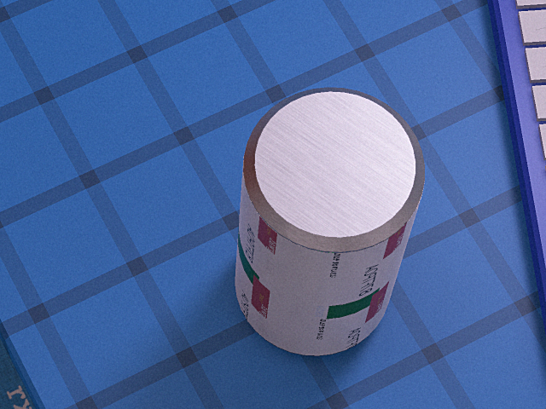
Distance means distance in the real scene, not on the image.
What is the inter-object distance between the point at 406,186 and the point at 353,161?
0.069 ft

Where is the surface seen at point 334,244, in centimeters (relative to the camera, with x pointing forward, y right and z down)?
(59.5, 2.2, 1.4)

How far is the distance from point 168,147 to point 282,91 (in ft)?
0.191

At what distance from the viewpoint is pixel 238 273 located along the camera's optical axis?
2.246 feet

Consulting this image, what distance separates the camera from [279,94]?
0.754 meters

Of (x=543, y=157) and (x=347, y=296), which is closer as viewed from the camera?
(x=347, y=296)

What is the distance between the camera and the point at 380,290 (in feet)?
2.151

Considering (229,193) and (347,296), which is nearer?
(347,296)

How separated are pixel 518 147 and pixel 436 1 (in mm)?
87

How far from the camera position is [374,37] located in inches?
30.24

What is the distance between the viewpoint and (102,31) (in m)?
0.763

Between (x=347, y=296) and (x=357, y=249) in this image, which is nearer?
(x=357, y=249)

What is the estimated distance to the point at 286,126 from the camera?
61.1 cm

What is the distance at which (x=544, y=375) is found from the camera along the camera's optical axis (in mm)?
706

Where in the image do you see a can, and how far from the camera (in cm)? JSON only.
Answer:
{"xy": [325, 218], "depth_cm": 59.7}

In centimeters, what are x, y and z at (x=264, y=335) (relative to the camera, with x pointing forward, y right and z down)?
(69.8, -0.4, 5.4)

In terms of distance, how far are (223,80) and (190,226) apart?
0.238 ft

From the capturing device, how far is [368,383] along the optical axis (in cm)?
70.1
